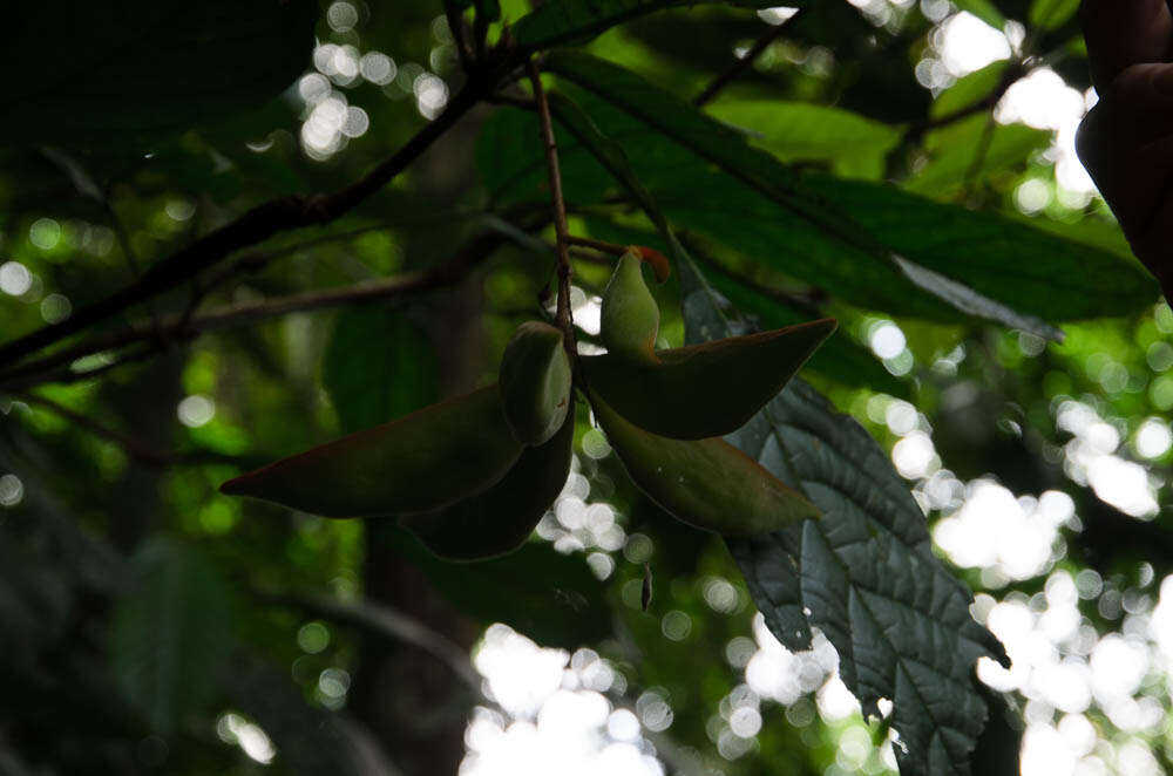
The distance between the camera and the thin stem located at (557, 208) comes out to 364 millimeters.
The distance between the camera and the green seed pod located at (394, 463) comes out to 341 millimeters.
The distance between the camera and the cluster of pods comes out to 333 millimeters.
The distance between the camera and point (9, 43) comes out to 382 millimeters.
The distance between the camera and point (642, 450) comes out to 352 millimeters.
The distance between the camera and point (1134, 213) comes out to 311 millimeters.
The photo places point (908, 637) at a depth of 407 millimeters.
The segment joining the cluster of pods located at (530, 434) and point (642, 450) has a length of 31 millimeters.
